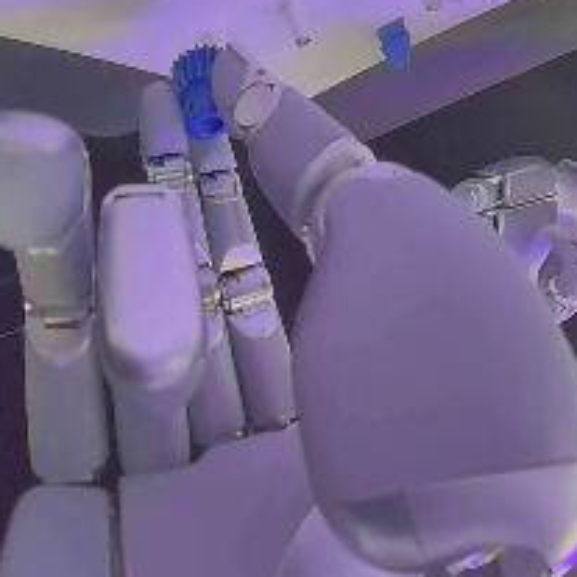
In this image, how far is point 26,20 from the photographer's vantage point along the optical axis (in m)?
0.107

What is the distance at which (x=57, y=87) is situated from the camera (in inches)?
6.32

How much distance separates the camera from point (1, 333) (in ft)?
1.887

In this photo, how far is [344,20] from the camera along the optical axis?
199 mm

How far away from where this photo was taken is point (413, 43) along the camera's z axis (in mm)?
260

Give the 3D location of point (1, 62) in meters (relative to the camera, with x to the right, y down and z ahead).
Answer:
(-0.125, -0.070, 0.122)

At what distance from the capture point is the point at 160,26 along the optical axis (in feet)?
0.478

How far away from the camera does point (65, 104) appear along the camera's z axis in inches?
7.01

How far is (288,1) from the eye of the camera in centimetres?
16.1

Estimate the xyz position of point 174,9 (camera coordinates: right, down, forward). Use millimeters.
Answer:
(-51, -93, 138)

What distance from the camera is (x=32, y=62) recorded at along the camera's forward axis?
13.2 centimetres
